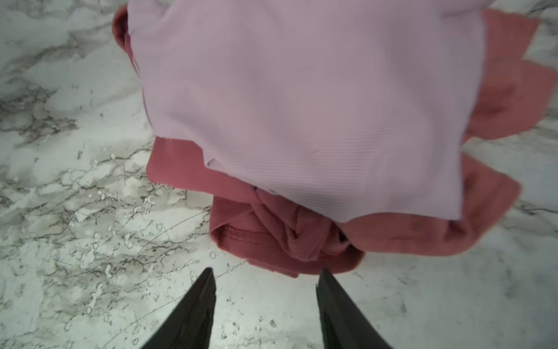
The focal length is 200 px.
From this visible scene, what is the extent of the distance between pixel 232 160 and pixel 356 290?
0.421 feet

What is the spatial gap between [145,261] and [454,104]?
23.3 centimetres

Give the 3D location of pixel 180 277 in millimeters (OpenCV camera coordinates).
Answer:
(-81, 79, 167)

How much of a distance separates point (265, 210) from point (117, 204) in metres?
0.143

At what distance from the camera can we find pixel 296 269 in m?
0.139

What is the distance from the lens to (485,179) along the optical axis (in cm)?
13.0

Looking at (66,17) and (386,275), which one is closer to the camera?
(386,275)

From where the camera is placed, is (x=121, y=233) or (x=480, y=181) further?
(x=121, y=233)

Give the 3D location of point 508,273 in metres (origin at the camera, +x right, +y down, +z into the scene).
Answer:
(0.160, 0.064, 0.157)

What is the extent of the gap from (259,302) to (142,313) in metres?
0.095

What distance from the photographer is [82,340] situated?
0.162m

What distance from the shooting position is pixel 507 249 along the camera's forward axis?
15.9 centimetres

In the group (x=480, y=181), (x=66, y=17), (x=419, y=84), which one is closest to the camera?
(x=419, y=84)

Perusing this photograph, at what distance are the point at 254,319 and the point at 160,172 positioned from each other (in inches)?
4.96

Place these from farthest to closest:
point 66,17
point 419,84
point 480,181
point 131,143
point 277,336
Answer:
point 66,17 > point 131,143 > point 277,336 > point 480,181 > point 419,84

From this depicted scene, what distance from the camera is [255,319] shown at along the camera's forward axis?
0.159 metres

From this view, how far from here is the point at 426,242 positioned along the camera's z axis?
0.426 ft

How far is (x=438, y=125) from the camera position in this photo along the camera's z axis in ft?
0.334

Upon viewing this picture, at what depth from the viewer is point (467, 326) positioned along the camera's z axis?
15.2 centimetres

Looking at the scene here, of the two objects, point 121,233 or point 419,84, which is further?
point 121,233

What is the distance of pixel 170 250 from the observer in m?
0.171

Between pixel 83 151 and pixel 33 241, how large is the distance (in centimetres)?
8.6

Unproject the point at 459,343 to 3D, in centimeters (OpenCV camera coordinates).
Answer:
(12.1, 10.6, 15.1)
